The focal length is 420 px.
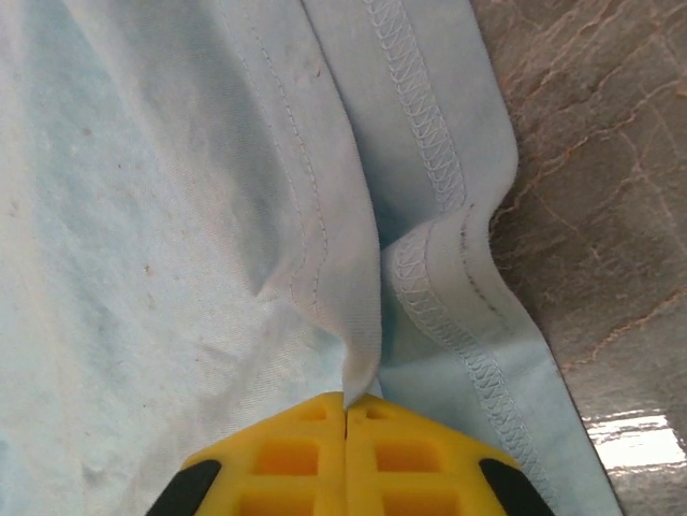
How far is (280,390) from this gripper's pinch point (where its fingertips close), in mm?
43

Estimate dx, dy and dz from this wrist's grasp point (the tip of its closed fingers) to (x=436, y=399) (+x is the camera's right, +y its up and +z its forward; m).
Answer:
(0.022, -0.002, 0.013)

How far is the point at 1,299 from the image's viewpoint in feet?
0.627

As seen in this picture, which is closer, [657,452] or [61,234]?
[657,452]

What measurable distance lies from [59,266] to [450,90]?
15.9 centimetres

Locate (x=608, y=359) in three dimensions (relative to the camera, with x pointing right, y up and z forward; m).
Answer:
(0.058, -0.023, 0.093)

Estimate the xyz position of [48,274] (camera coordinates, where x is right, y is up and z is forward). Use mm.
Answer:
(-120, -8, 167)

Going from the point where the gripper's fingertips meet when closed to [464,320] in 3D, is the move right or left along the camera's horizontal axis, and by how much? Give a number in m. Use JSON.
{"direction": "right", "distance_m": 0.027}

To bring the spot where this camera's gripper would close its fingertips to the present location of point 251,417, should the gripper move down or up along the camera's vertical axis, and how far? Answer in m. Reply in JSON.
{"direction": "down", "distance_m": 0.019}

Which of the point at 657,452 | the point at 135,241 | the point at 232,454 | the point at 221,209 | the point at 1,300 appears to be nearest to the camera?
the point at 232,454

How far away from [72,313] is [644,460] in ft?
0.642

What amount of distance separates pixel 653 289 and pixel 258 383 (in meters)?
0.109

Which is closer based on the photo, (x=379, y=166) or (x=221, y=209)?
(x=379, y=166)

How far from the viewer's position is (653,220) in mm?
83

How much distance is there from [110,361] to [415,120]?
5.99 inches

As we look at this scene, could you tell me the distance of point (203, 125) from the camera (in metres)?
0.119

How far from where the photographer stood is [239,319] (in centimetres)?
13.4

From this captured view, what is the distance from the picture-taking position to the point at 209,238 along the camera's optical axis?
12.9 cm

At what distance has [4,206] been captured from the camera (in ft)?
0.550

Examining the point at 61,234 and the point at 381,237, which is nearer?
the point at 381,237

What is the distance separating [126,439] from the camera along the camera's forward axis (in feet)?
0.578

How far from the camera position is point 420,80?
0.308ft

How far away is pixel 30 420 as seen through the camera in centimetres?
21.0

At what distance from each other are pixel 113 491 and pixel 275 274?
15.3 centimetres

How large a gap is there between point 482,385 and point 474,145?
57 mm

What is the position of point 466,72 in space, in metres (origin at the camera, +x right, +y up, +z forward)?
(0.026, 0.039, 0.090)

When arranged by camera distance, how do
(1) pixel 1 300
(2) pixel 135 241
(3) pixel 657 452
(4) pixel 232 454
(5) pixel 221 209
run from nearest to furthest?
(4) pixel 232 454
(3) pixel 657 452
(5) pixel 221 209
(2) pixel 135 241
(1) pixel 1 300
